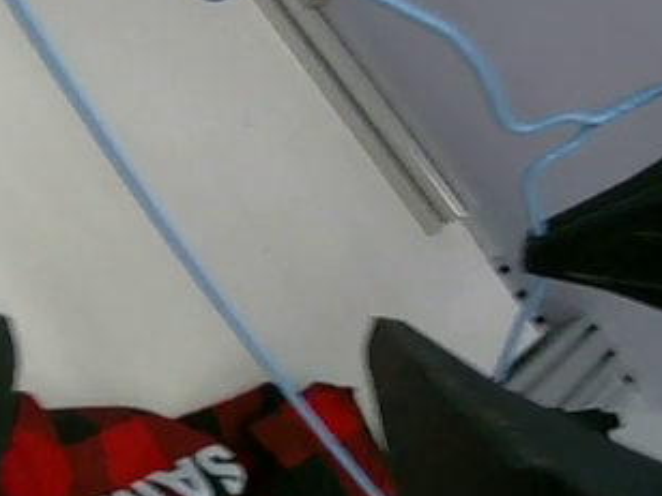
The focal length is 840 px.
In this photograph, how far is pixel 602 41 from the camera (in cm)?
77.5

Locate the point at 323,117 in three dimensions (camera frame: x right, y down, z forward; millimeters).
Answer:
(-9, -122, 787)

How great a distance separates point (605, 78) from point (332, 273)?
31.0 cm

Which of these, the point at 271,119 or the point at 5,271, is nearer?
the point at 5,271

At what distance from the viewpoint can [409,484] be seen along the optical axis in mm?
127

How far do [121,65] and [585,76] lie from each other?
419mm

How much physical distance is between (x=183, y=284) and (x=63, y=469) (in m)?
0.204

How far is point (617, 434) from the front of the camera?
0.545 meters

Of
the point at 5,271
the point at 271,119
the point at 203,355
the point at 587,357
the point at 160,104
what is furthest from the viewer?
the point at 587,357

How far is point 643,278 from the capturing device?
30.8cm

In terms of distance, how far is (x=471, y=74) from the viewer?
2.816ft

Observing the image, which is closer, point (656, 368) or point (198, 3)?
point (198, 3)

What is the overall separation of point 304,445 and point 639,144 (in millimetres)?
442

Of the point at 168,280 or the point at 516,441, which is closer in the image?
the point at 516,441

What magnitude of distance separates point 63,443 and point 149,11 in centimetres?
41.1

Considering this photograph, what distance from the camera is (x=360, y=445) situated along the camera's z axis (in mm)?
558

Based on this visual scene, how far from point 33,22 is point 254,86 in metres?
0.213

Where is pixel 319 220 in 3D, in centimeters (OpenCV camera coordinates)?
(-1.2, -2.4, 71.8)

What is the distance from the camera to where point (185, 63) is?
709 millimetres

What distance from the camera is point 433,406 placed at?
4.55 inches

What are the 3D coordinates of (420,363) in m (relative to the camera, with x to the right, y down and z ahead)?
(0.012, 0.017, 0.124)

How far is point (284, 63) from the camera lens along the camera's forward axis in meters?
0.790

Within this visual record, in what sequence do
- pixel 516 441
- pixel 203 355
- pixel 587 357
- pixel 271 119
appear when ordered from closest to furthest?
pixel 516 441 → pixel 203 355 → pixel 271 119 → pixel 587 357
